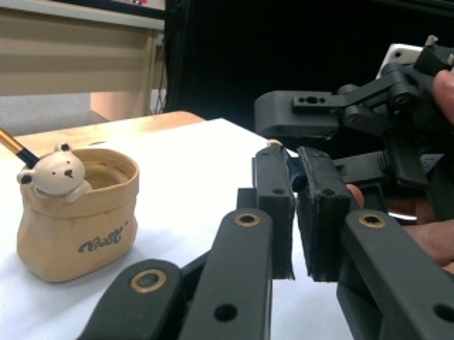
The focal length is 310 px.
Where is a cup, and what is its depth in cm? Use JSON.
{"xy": [75, 224], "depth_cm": 20.8}
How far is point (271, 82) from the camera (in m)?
1.299
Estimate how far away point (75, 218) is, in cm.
20.7
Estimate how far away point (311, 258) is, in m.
0.088
